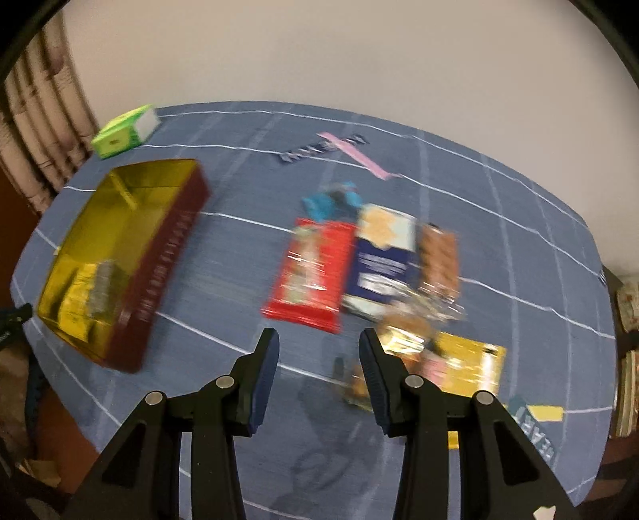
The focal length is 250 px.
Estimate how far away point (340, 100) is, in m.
0.37
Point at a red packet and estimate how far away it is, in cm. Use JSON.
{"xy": [314, 306], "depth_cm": 19.4}
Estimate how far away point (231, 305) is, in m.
0.21
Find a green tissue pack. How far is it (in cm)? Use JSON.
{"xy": [134, 132], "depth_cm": 31.9}
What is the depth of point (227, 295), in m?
0.21
